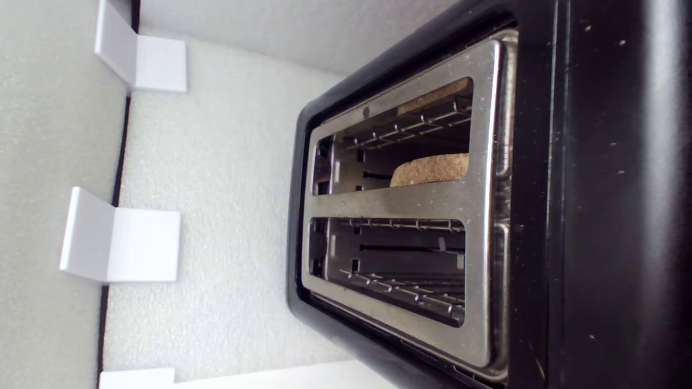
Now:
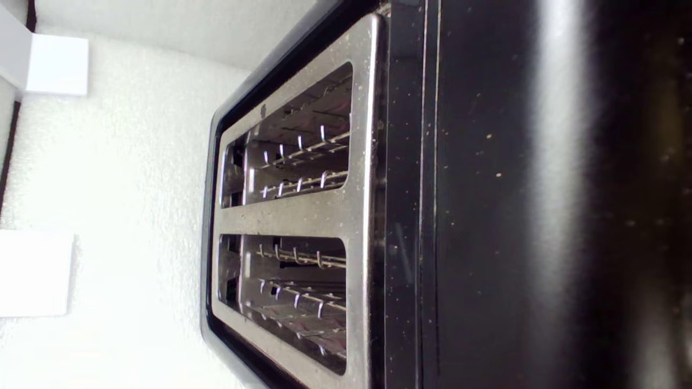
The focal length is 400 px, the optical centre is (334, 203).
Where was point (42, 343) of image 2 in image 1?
[157, 307]
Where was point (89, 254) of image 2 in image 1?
[193, 231]
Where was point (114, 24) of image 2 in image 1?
[208, 27]
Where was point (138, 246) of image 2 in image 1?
[232, 226]
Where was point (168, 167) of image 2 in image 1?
[254, 158]
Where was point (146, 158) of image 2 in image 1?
[236, 149]
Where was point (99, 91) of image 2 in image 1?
[195, 89]
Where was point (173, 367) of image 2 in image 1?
[263, 332]
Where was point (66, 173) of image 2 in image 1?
[172, 161]
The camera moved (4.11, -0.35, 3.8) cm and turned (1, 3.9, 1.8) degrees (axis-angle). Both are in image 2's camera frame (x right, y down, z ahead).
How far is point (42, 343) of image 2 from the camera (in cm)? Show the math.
In image 1: (157, 307)
Lens distortion: small
With the camera's turn undone = (157, 307) rotated by (-1, -3.9, -1.8) degrees = (126, 324)
Disparity in x = 126 − 42 = 84 px
Pixels from centre = 126 − 334 = -208 px
Depth = (focal length × move right − pixels from centre × move ahead) / disparity = (400 × 4.11 − (-208) × 3.8) / 84 = (1644 − (-790.4)) / 84 = 2434.4 / 84 = 29.0 cm
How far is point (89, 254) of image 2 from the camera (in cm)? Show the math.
In image 1: (193, 231)
Lens distortion: small
With the camera's turn undone = (193, 231) rotated by (-1, -3.9, -1.8) degrees = (162, 244)
Disparity in x = 162 − 89 = 73 px
Pixels from centre = 162 − 334 = -172 px
Depth = (focal length × move right − pixels from centre × move ahead) / disparity = (400 × 4.11 − (-172) × 3.8) / 73 = (1644 − (-653.6)) / 73 = 2297.6 / 73 = 31.5 cm
